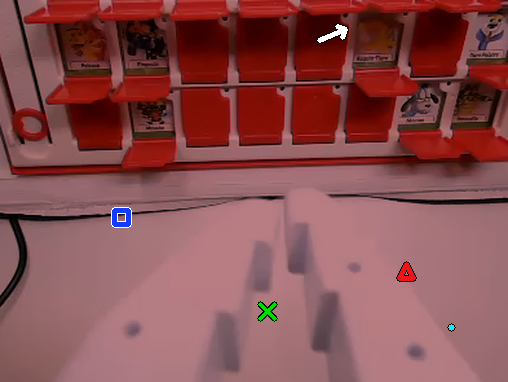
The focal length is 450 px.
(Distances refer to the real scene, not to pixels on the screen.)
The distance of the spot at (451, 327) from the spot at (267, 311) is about 10 cm.
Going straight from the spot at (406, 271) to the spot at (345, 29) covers 15 cm.
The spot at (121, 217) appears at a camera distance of 28 cm.
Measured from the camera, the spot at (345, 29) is 23 cm away.
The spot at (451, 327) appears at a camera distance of 27 cm.
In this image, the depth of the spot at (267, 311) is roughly 27 cm.
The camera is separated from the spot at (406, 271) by 28 cm.
